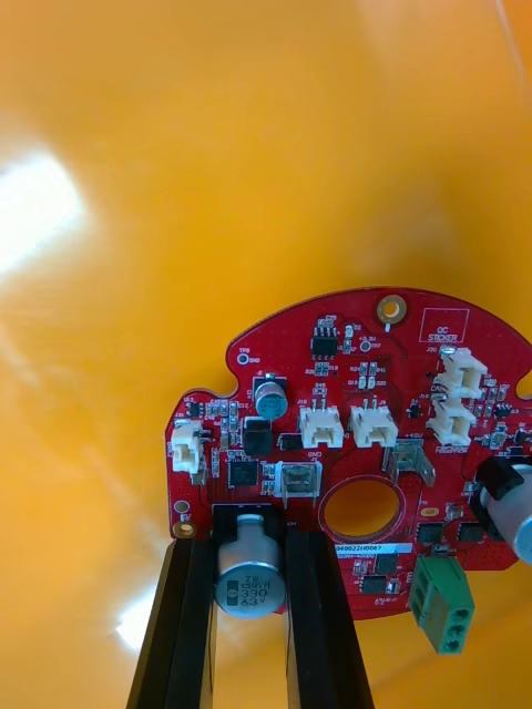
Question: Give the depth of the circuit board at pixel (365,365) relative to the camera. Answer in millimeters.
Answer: 98 millimeters

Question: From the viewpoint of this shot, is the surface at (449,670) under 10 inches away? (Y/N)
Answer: Y

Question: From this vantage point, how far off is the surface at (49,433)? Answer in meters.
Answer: 0.115 meters

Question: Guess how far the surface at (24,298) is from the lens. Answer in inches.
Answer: 4.2 inches

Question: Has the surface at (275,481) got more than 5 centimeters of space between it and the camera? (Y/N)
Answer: Y

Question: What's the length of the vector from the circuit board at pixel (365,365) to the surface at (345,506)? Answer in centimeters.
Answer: 3.9 centimeters

